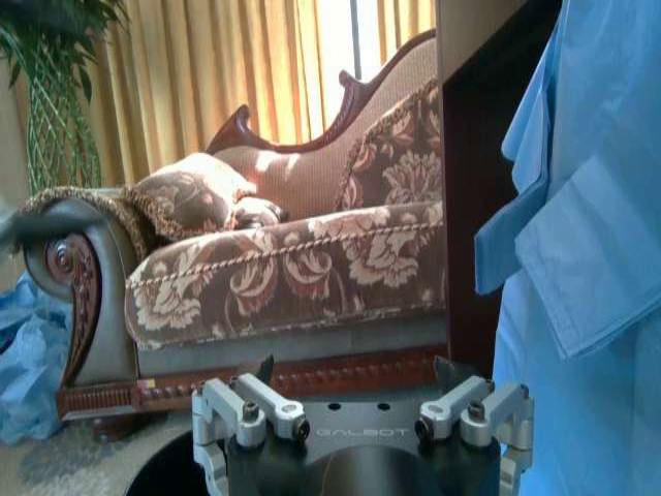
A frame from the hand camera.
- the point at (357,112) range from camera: 1.81 m
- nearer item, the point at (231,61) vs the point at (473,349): the point at (473,349)
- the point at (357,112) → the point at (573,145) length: 1.69 m
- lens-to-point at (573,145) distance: 0.21 m
